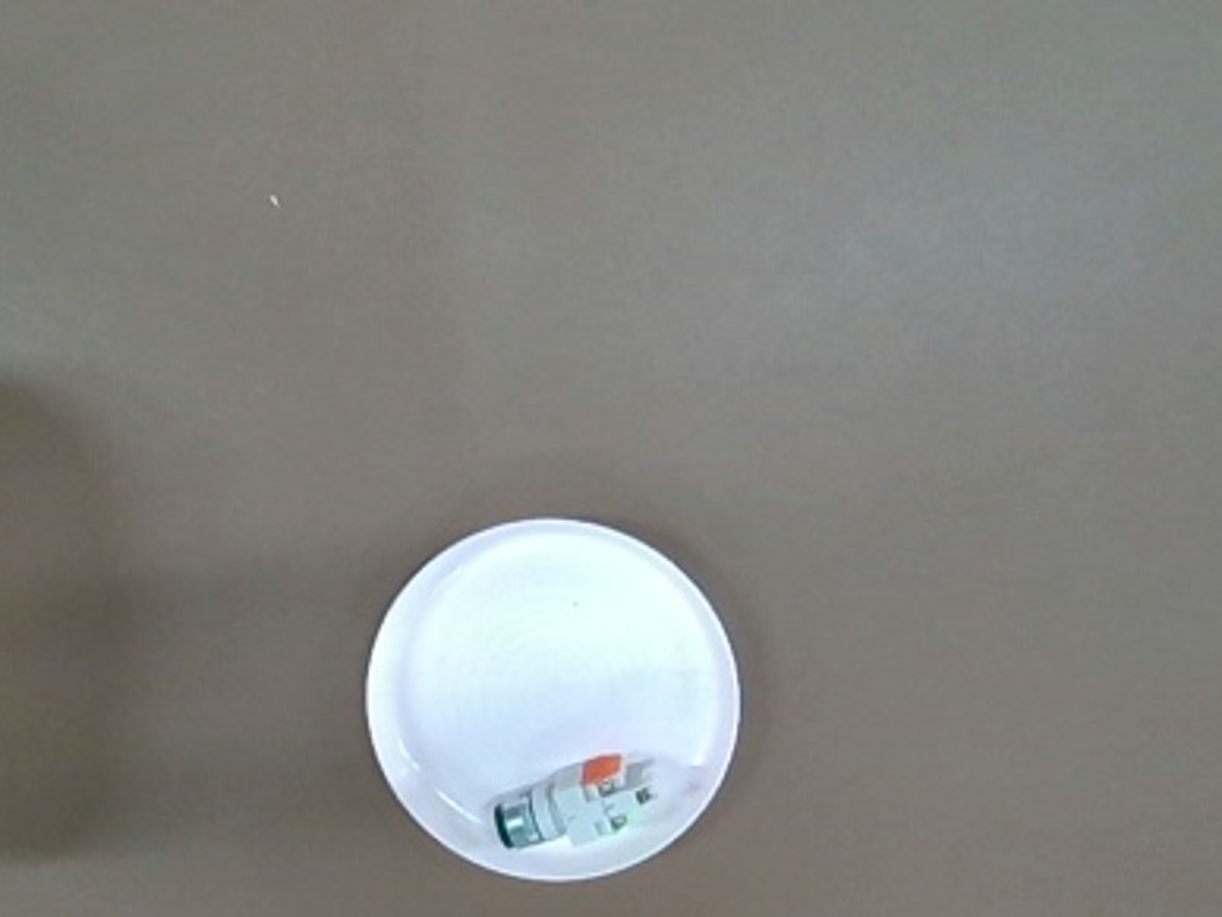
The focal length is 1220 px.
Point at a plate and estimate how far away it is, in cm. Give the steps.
Location: (549, 647)
Opposite edges: (366, 701), (738, 701)
Size in the image = 738 - 366 = 372 px
True size ≈ 18.5 cm
Depth = focal length · true size / size in the image = 1220 · 18.5 / 372 = 60.7 cm
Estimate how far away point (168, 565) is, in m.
0.616
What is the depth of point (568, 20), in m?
0.563
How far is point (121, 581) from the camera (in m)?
0.619
